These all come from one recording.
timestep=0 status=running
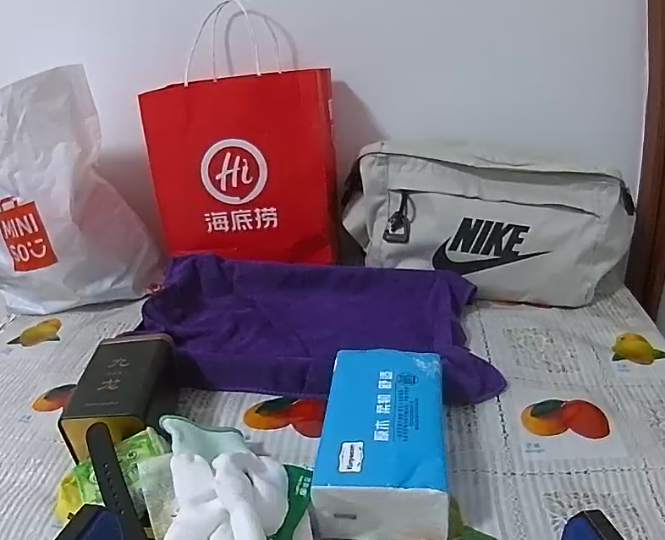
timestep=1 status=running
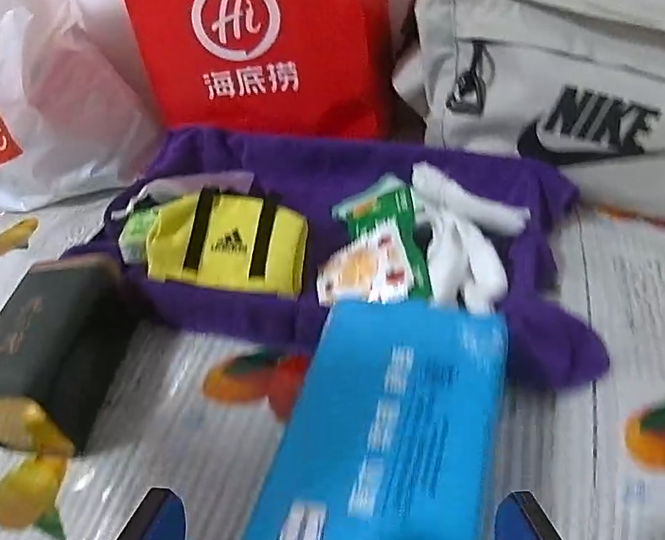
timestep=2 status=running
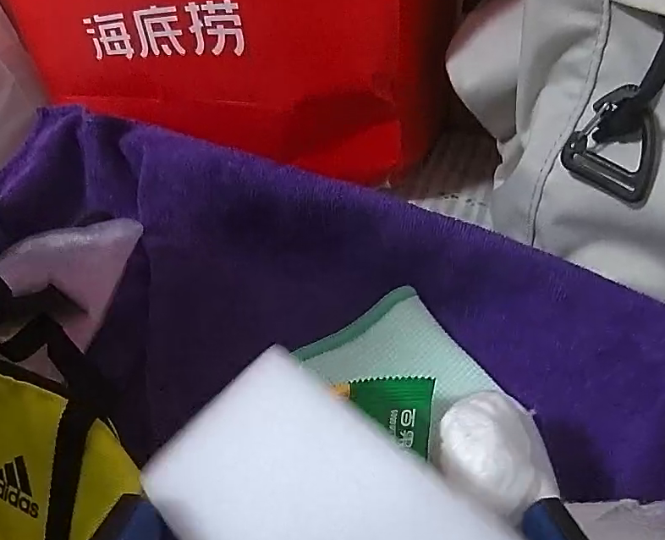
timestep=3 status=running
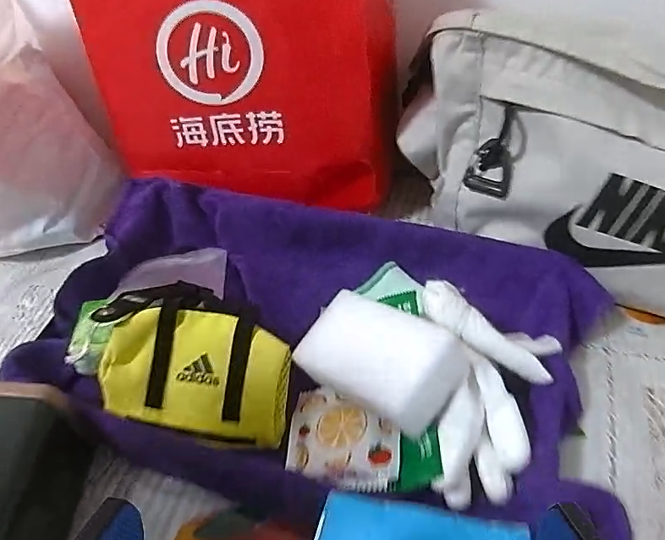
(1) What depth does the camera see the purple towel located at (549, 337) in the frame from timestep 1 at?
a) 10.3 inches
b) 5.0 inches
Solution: a
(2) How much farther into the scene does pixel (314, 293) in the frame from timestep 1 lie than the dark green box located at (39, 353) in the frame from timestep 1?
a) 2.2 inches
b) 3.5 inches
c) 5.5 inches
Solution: b
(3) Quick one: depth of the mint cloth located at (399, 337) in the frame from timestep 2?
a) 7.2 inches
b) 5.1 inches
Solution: a
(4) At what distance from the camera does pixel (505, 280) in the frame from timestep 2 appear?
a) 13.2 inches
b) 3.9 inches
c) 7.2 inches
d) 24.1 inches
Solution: c
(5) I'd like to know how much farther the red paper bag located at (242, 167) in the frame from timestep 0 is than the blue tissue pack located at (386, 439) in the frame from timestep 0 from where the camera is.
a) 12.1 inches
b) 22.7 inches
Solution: a
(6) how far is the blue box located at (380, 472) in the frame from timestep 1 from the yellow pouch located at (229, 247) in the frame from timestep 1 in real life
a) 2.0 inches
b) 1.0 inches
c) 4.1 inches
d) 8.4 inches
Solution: d
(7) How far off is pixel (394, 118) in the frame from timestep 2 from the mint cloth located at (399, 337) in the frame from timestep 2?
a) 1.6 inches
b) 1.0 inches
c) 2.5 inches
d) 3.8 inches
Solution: d
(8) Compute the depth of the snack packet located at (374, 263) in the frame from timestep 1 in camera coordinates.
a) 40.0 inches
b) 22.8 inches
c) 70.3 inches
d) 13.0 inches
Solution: d
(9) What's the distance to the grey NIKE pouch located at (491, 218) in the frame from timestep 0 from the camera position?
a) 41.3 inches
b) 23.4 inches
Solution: b
